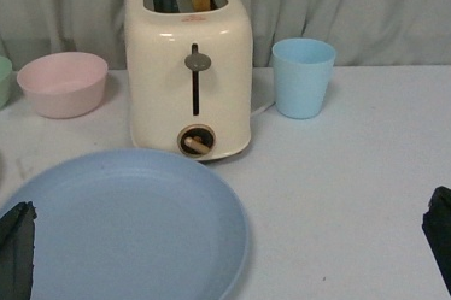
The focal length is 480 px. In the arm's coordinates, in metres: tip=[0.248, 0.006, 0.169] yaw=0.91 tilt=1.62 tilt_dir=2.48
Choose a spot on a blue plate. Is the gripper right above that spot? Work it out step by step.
Blue plate: pixel (124, 247)
Going straight down, the gripper lands: below the picture
Offset right in the picture: about -0.058 m
Offset up in the picture: about 0.235 m
Picture right, in the arm's axes = (cos(yaw), sin(yaw)) = (cos(0.91), sin(0.91)) = (0.614, 0.790)
Picture up, in the arm's axes = (-sin(yaw), cos(yaw)) = (-0.790, 0.614)
Move = offset right * picture right + offset up * picture up = -0.058 * (0.614, 0.790) + 0.235 * (-0.790, 0.614) = (-0.221, 0.098) m
New position = tip + move = (0.248, 0.006) + (-0.221, 0.098) = (0.027, 0.104) m
Distance to move = sqrt((-0.221)^2 + 0.098^2) = 0.242 m
Lined up (within 0.02 m)? 0.242 >= 0.02, so no
